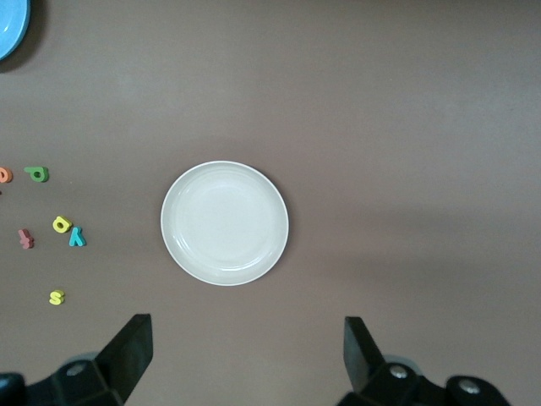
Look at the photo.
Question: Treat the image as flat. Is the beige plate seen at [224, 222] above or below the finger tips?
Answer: Above

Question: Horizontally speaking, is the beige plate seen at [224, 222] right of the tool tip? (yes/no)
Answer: No

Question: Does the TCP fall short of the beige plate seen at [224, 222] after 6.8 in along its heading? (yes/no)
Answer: Yes

